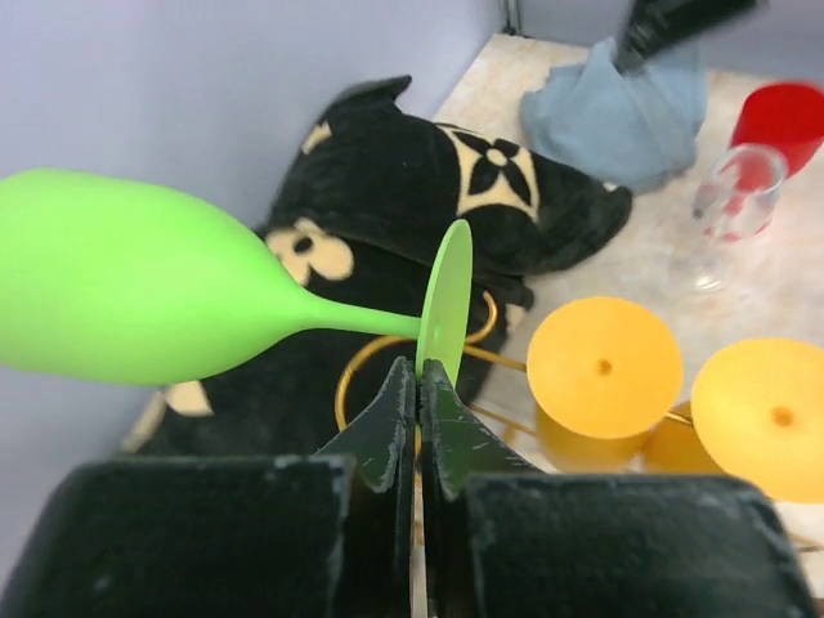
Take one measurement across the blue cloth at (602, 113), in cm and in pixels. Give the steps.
Real span: about 25.2 cm
Opposite edges: (521, 109), (704, 120)
Apparent span = sqrt((704 - 521)^2 + (120 - 109)^2) = 183 px
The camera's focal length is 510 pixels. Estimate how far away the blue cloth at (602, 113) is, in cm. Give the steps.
Distance from the camera = focal length * real span / apparent span = 510 * 25.2 / 183 = 70.2 cm
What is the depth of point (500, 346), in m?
0.589
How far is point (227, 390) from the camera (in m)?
0.466
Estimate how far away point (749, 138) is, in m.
0.497
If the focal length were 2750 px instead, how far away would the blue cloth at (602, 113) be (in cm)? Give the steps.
Distance from the camera = focal length * real span / apparent span = 2750 * 25.2 / 183 = 378.7 cm
